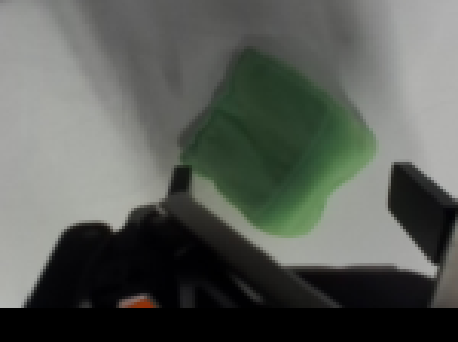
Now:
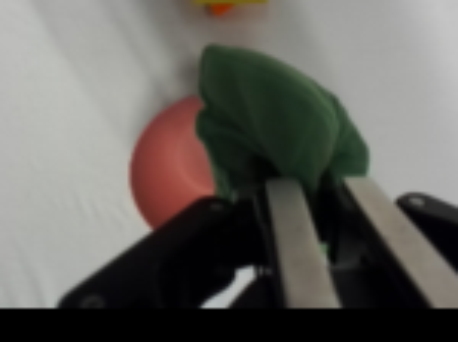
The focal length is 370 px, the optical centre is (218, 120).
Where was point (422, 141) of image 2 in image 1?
out of view
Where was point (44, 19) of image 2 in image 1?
out of view
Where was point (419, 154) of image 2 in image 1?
out of view
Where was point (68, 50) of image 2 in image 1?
out of view
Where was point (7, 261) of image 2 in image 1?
out of view
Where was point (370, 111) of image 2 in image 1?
out of view
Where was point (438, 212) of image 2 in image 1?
on the gripper
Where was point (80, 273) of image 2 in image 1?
out of view
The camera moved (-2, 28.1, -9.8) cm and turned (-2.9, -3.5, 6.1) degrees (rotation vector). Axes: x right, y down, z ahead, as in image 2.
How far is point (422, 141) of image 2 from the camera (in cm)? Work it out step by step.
Match in image 1: out of view, so can't triangulate
Estimated depth ≈ 41.3 cm
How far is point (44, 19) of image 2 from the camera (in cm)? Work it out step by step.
Match in image 1: out of view, so can't triangulate
Estimated depth ≈ 36.8 cm
